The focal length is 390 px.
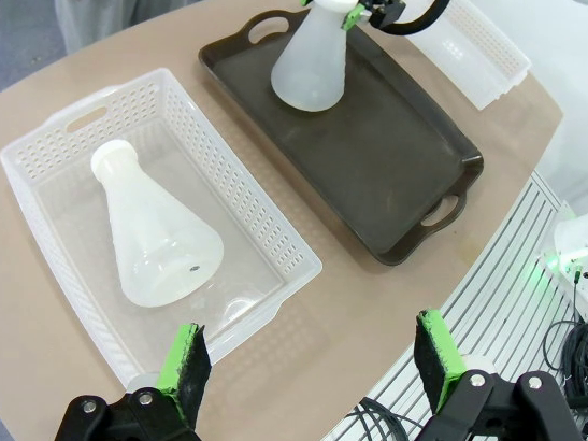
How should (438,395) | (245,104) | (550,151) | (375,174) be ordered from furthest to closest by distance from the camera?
(550,151) > (375,174) > (245,104) > (438,395)

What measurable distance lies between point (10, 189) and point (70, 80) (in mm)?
174

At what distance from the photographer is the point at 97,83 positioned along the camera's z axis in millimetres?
457

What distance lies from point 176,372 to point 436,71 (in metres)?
0.715

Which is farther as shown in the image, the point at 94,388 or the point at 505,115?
the point at 505,115

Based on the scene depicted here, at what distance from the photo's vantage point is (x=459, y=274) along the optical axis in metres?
0.508

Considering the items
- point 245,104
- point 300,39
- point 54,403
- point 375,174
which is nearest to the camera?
point 54,403

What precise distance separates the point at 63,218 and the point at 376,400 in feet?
1.639

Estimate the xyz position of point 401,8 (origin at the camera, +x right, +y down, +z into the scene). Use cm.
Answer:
(13.9, -27.5, 44.0)

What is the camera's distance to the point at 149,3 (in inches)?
34.87

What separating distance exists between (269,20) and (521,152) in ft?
1.726

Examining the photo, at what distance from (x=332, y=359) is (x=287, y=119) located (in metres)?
0.312

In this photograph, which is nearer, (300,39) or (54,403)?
(54,403)

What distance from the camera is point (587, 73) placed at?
1083 mm

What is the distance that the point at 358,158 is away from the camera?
524mm

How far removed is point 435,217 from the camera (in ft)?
1.707

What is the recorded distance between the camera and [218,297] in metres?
0.406

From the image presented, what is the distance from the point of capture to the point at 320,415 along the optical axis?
1.268 feet

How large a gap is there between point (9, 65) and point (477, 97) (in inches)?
74.66

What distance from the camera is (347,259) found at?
0.466 metres

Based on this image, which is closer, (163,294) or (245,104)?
(163,294)

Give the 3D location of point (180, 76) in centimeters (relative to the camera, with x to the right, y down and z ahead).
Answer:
(-15.7, -19.7, 49.6)

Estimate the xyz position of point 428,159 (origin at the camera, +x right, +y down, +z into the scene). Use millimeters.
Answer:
(203, -92, 562)
